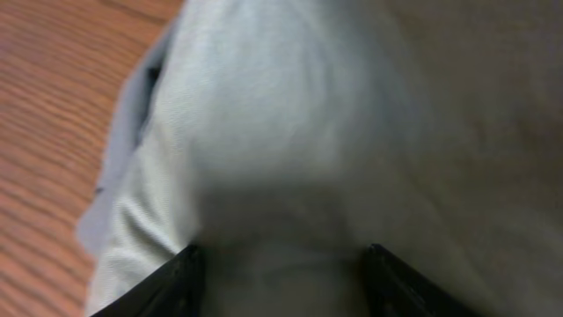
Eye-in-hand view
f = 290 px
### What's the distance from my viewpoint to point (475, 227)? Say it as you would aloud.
one hundred eight millimetres

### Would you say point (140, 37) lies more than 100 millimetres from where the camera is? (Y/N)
Y

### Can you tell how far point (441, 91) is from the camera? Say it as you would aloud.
one hundred eighteen millimetres

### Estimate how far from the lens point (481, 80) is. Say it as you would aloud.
one hundred fifteen millimetres

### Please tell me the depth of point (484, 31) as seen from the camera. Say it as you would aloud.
one hundred eighteen millimetres

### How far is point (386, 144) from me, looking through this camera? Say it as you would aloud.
one hundred fifteen millimetres

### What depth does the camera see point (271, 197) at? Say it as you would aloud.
one hundred eleven millimetres

